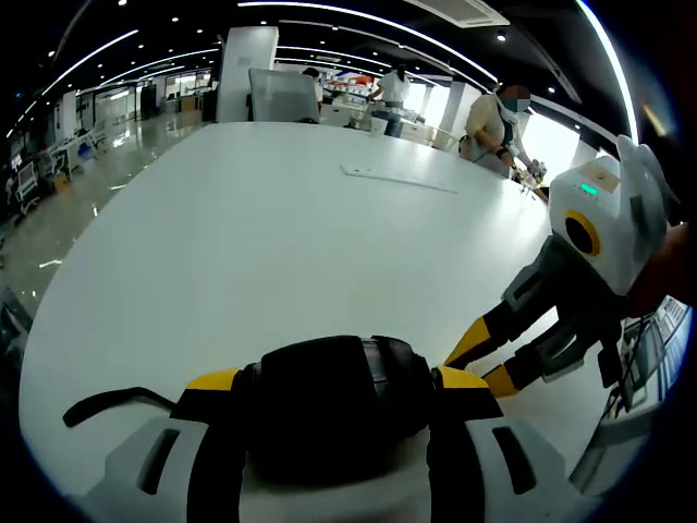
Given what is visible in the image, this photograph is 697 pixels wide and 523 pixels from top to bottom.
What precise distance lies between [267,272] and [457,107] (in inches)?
236.03

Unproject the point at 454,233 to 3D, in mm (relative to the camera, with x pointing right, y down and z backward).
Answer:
(186, -53, -354)

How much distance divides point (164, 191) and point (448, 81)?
6.770 m

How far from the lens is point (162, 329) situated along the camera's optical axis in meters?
0.139

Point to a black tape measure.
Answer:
(331, 409)

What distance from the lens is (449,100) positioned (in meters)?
4.163

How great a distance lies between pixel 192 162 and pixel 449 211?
549 mm

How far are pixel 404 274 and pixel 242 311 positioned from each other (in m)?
0.171

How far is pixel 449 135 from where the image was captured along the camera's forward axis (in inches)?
165.52

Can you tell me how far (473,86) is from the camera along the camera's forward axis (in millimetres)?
3440

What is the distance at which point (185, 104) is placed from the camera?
275.4cm

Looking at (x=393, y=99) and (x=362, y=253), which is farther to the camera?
(x=393, y=99)

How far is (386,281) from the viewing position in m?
0.235

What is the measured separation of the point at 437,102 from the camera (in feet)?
15.008

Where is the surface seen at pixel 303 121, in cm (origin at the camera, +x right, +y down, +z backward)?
(-21.7, -76.3, -104.0)

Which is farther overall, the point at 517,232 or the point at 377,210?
the point at 517,232

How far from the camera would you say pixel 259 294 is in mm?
191

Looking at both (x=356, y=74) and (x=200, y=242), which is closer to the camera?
(x=200, y=242)
